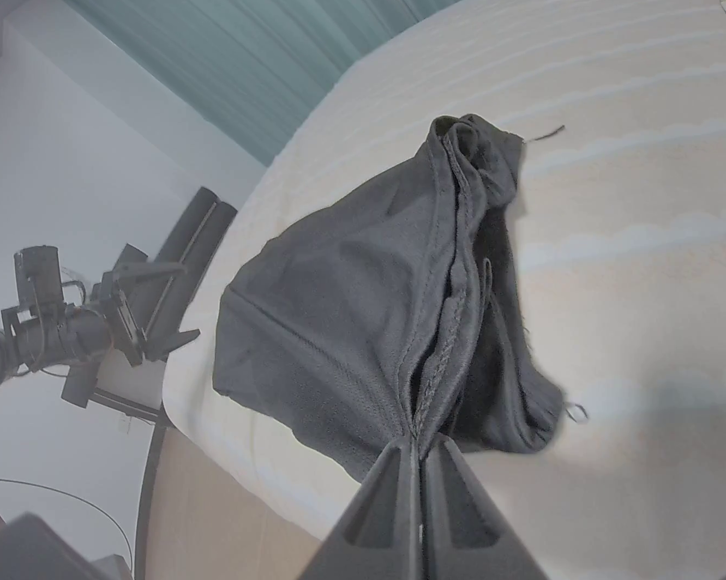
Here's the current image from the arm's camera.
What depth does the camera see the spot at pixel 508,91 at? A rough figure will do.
roughly 22cm

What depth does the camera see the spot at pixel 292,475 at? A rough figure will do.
roughly 18cm

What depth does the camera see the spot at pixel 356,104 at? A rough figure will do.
roughly 55cm

